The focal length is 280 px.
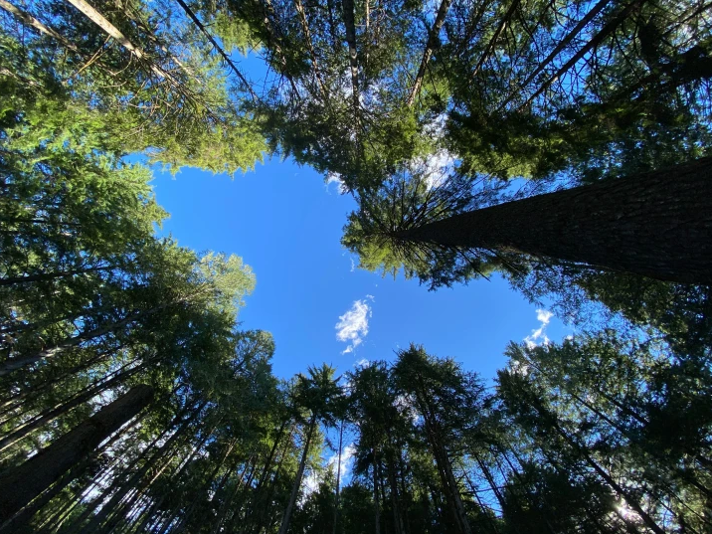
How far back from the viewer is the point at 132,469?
8689 millimetres

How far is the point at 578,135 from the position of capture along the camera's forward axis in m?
6.49

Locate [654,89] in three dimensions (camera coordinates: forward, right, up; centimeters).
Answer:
(506, 531, 315)

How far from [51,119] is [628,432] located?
17149mm

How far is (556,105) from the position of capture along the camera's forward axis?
19.9 ft

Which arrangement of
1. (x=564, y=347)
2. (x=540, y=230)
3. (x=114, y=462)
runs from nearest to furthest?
(x=540, y=230)
(x=114, y=462)
(x=564, y=347)

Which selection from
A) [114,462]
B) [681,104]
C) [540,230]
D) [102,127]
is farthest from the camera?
[114,462]

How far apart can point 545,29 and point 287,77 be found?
5.21 meters

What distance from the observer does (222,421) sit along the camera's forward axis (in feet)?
34.6

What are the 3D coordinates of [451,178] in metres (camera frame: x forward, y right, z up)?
(8.26, 2.81, 2.58)

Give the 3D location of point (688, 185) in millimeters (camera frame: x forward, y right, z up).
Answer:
(2587, 3016, 740)

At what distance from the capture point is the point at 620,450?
826cm

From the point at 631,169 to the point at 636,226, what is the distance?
5.57m

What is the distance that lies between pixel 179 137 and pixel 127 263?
4.80 m

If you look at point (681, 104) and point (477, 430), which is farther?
point (477, 430)

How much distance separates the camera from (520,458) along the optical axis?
31.3ft

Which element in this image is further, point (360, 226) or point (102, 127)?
point (360, 226)

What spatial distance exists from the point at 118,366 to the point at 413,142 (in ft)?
47.5

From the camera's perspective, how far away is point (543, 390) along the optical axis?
39.1ft

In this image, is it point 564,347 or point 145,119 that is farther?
point 564,347

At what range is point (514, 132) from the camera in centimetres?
693

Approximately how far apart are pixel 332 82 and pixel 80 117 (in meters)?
6.40

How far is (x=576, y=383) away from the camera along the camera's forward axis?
10918mm
